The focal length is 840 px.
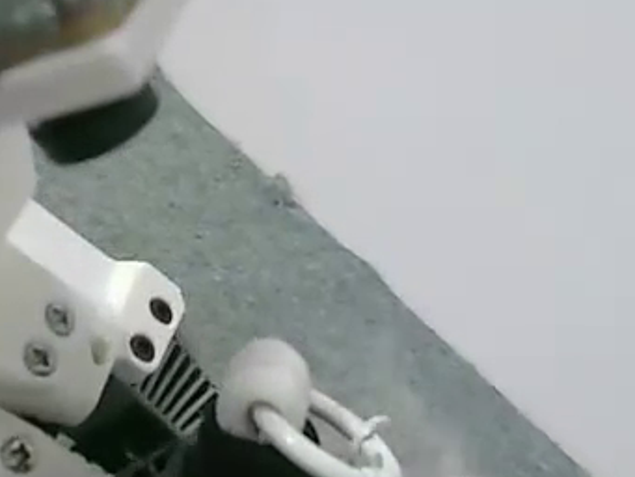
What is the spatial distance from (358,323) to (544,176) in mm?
156

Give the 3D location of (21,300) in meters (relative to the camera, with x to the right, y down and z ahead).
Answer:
(-0.048, 0.010, 0.136)

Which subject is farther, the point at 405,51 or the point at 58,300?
the point at 405,51

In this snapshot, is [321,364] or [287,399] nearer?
[287,399]

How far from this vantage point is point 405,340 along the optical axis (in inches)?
23.00

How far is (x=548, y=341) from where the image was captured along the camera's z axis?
1.815ft

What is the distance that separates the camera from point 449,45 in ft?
1.920

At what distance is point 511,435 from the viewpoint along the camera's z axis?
545 mm

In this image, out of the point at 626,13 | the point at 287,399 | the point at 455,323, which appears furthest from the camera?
the point at 455,323

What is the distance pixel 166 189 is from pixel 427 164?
18.8 cm

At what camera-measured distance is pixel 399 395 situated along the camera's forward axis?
1.736ft

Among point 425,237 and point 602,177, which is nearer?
point 602,177

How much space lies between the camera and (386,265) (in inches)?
24.83

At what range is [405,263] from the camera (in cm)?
62.0

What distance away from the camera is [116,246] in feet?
1.723

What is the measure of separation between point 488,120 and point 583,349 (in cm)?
16.3

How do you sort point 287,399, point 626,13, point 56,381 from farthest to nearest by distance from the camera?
point 626,13 → point 56,381 → point 287,399

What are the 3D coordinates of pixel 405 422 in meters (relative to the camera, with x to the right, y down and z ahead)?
(0.054, 0.113, 0.510)

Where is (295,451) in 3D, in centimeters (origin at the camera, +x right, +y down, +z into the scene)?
(-0.3, 2.8, 10.9)

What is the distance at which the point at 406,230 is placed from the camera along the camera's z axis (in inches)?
24.26

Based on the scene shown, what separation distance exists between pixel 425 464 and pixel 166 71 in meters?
0.446

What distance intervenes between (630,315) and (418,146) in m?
0.187

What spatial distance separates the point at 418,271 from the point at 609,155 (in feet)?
0.519
